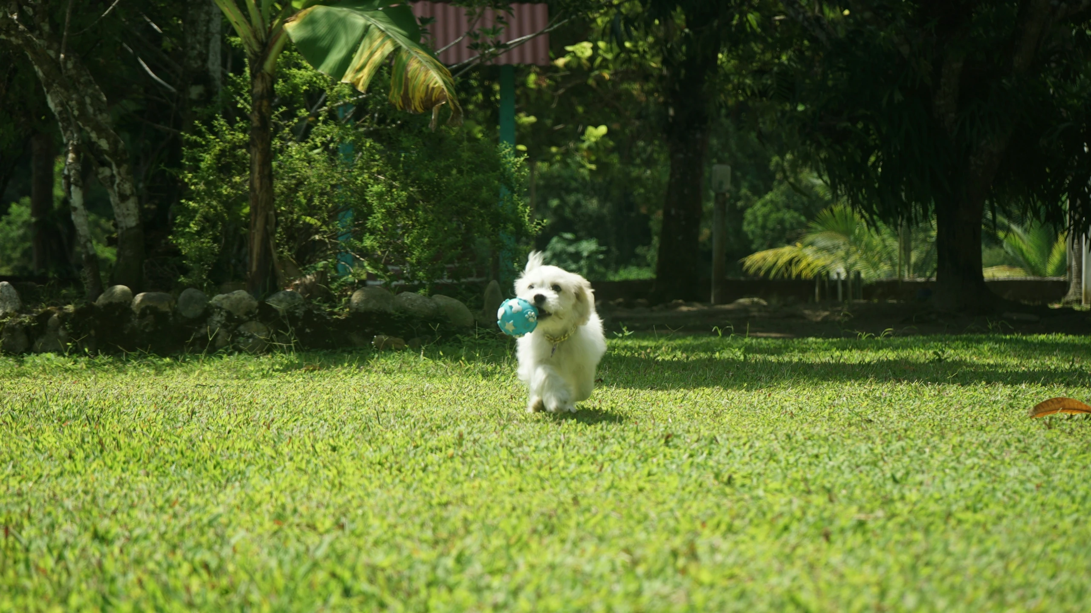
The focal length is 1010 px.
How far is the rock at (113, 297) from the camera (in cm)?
992.2
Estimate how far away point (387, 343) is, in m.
9.914
